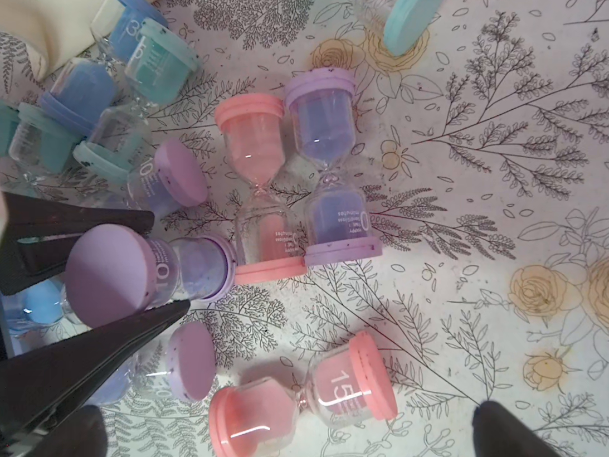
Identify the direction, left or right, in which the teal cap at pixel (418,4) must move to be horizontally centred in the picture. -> left
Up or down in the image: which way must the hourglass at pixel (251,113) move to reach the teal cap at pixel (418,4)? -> up
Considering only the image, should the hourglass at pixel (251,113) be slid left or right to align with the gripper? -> right
